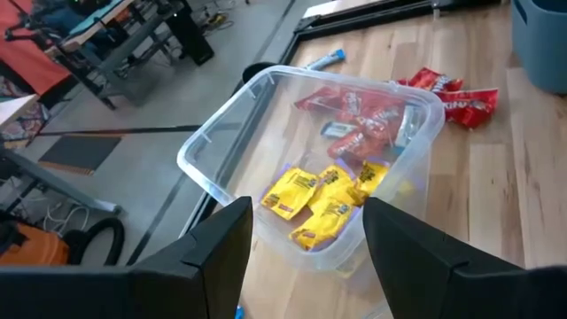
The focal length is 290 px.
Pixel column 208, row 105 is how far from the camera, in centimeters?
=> 265.5 cm
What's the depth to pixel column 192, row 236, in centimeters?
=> 7.2 cm
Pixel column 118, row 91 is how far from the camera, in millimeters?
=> 3382 mm
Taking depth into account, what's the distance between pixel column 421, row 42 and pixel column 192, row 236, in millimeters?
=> 593 mm
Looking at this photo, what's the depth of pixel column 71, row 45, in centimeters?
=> 285.4 cm
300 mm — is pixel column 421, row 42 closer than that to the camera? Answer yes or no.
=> no
